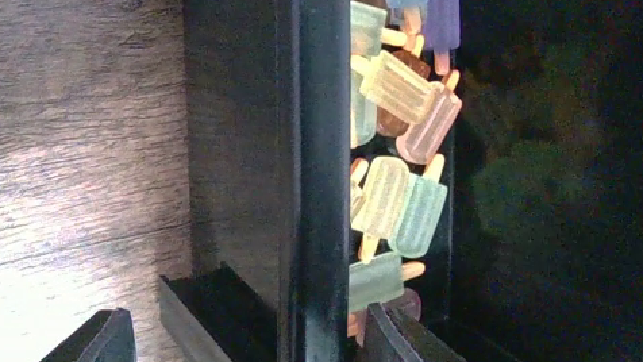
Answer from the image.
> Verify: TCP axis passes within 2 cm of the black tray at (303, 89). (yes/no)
no
